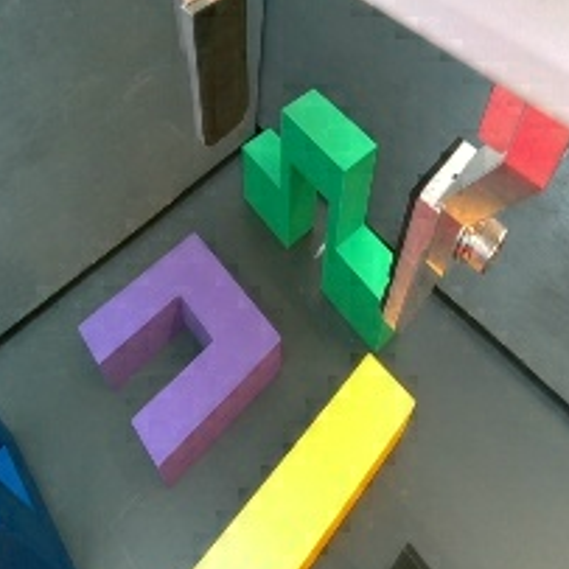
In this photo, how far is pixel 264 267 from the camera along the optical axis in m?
0.36

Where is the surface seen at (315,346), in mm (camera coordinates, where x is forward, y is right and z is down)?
(328, 23, 35)

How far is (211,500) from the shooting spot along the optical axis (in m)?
0.27

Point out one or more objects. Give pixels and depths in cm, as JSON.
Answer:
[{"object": "green block", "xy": [332, 144], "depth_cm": 28.2}]

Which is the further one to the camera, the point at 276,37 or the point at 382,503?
the point at 276,37

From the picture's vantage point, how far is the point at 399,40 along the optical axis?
362 mm

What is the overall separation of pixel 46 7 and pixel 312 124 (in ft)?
0.69

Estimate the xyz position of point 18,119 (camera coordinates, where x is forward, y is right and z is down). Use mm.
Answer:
(316, -195, -91)

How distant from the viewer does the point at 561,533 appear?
0.27 metres

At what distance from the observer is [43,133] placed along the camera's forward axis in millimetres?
325

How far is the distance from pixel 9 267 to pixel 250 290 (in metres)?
0.18

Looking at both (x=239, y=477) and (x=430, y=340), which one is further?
(x=430, y=340)

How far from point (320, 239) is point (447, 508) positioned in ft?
0.60

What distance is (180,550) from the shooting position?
259mm

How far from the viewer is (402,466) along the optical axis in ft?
0.94

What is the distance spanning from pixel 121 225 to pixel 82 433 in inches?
5.17

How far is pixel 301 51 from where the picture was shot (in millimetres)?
415

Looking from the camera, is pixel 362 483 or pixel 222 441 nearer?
pixel 362 483
